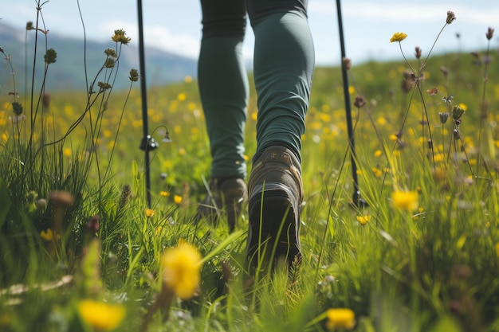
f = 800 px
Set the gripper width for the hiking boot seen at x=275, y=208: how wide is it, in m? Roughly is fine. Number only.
0.1
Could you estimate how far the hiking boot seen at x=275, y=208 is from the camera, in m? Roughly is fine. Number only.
1.5
